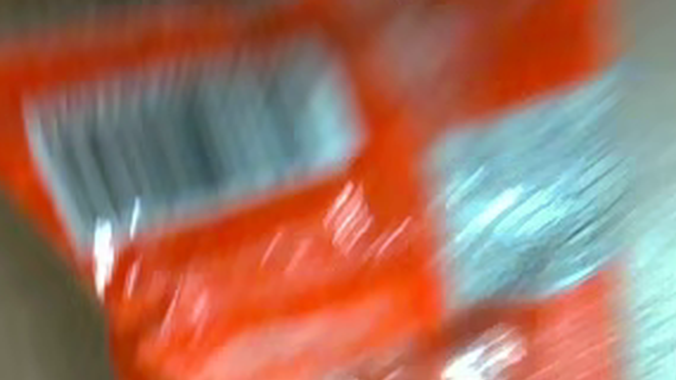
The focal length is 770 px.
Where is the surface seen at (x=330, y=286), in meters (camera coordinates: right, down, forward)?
(-0.001, 0.016, 0.124)

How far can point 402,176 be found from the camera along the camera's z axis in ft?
0.400

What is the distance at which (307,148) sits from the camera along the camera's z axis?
0.115 metres

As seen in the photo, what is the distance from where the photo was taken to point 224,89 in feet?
0.368

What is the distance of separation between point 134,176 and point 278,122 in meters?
0.022

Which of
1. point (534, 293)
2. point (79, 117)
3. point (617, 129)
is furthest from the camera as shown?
point (617, 129)

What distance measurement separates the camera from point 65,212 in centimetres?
11.1

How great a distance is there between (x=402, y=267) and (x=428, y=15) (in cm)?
3.9

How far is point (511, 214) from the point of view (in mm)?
132

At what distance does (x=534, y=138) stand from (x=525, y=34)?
0.055ft

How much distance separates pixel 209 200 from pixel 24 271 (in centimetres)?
5.2

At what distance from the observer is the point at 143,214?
0.370 ft

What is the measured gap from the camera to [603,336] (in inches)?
5.88

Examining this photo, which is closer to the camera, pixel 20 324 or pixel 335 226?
pixel 335 226

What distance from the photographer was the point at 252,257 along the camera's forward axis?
11.9 centimetres

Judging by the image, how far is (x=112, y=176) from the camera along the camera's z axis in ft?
0.364

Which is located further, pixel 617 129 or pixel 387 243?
pixel 617 129

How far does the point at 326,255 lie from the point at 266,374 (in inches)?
0.93

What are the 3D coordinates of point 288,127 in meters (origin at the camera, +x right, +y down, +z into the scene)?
(-0.007, -0.009, 0.114)

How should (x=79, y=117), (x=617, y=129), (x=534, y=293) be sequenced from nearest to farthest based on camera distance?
(x=79, y=117), (x=534, y=293), (x=617, y=129)

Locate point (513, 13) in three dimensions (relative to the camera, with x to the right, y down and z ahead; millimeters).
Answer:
(27, -27, 127)
